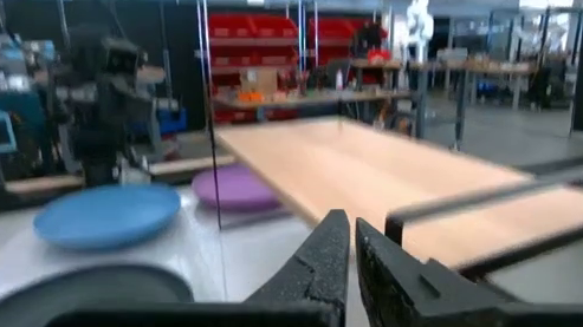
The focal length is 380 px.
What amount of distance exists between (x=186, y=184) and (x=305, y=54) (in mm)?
3859

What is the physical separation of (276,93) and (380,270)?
10.821 feet

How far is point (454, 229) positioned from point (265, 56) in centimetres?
424.4

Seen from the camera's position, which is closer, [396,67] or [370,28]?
[396,67]

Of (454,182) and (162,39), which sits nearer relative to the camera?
(454,182)

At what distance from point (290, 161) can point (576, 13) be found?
6.19 metres

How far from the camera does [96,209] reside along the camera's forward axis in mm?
598

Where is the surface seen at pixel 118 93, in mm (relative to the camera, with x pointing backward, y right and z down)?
(-536, -238, -97)

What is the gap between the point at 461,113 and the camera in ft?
12.34

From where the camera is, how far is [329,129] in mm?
517

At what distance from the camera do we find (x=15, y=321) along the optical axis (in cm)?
36.1

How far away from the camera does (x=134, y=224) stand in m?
0.57

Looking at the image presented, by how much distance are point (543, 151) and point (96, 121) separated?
13.115 ft

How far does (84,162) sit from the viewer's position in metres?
0.68

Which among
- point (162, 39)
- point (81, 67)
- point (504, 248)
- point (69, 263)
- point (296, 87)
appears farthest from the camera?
point (162, 39)

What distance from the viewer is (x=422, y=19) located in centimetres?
329.5

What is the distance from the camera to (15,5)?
3781 millimetres

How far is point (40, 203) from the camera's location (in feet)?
2.15

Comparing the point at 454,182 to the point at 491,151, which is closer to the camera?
the point at 454,182

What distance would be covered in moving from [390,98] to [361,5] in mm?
2141

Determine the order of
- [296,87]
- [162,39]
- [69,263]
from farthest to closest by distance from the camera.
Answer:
1. [162,39]
2. [296,87]
3. [69,263]

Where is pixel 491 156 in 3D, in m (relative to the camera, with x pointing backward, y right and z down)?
(-3.471, 1.863, -0.067)

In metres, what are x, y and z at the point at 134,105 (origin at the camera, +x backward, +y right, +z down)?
(-0.535, -0.216, -0.080)
